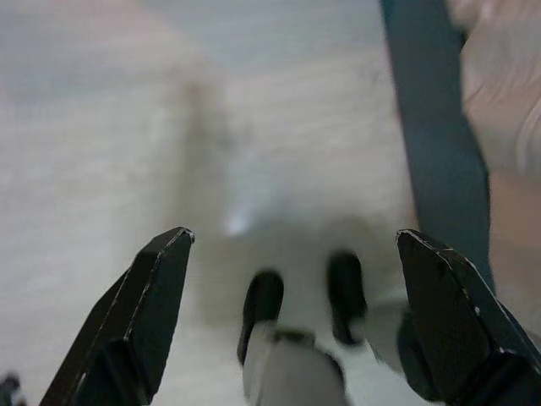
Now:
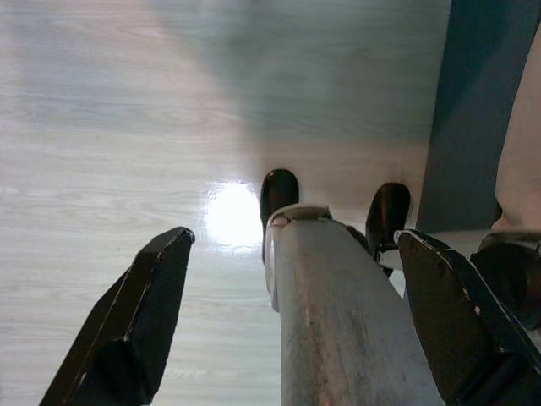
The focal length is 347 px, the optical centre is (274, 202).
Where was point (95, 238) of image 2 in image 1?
[98, 186]
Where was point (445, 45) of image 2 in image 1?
out of view
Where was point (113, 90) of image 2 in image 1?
[93, 47]
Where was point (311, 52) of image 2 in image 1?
out of view
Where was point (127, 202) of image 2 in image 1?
[122, 145]
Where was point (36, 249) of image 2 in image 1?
[44, 210]
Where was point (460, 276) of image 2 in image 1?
on the gripper
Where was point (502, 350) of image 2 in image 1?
on the gripper
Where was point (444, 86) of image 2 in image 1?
out of view
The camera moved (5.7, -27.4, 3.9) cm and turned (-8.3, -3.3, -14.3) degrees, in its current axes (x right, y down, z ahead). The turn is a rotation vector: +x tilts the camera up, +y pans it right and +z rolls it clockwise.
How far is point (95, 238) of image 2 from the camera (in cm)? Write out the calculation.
In image 1: (98, 186)
Lens distortion: small
With the camera's turn undone = (98, 186) rotated by (8.3, 3.3, 14.3) degrees = (134, 96)
Disparity in y = 96 − 238 = -142 px
Pixels from centre = 96 − 202 = -106 px
Depth = (focal length × move down − pixels from centre × move ahead) ÷ disparity = (347 × (-27.4) − (-106) × 3.9) ÷ (-142) = (-9507.8 − (-413.4)) ÷ (-142) = -9094.4 ÷ (-142) = 64.0 cm
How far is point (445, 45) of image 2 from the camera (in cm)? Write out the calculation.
In image 1: out of view, so can't triangulate
Estimated depth ≈ 60.3 cm
